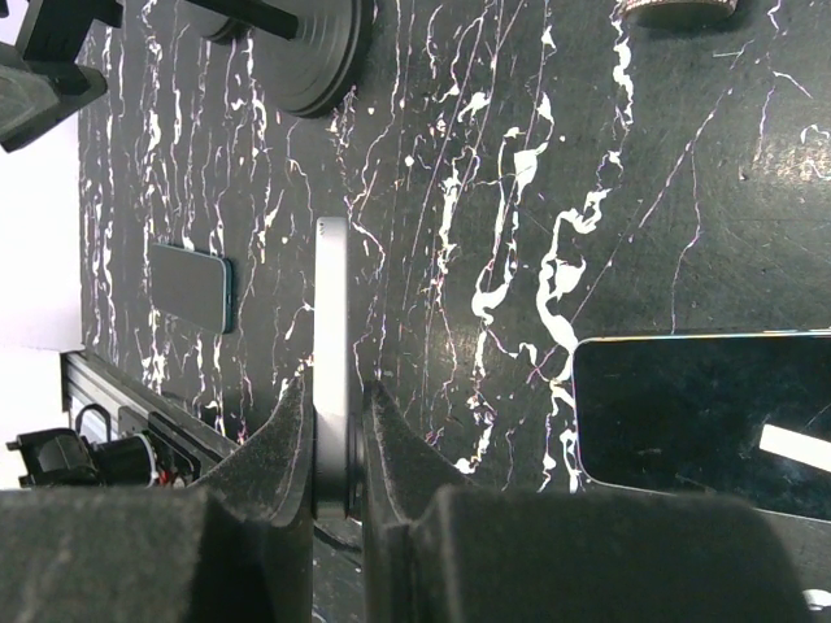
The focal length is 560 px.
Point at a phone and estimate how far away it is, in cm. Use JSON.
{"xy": [188, 275], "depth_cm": 55.5}
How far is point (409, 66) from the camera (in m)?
0.342
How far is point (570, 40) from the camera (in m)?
0.269
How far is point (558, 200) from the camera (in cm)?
28.0
